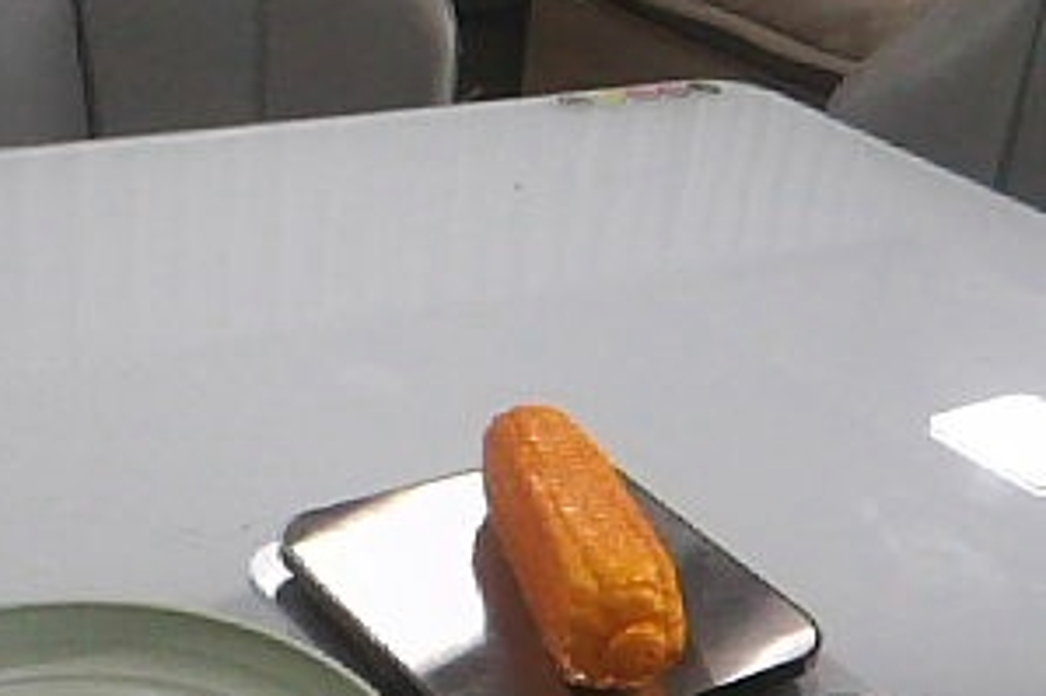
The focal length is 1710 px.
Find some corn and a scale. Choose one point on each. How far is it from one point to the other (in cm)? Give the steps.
Corn: pixel (585, 554), depth ≈ 49.7 cm
Scale: pixel (397, 582), depth ≈ 53.9 cm
Offset across the image ≈ 5.9 cm
Depth offset = 53.9 − 49.7 = 4.2 cm
Distance = √(offset across the image² + depth offset²) = √(5.9² + 4.2²) = 7.2 cm
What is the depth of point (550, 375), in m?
0.772
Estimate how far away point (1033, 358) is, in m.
0.852
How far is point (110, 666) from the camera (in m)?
0.526
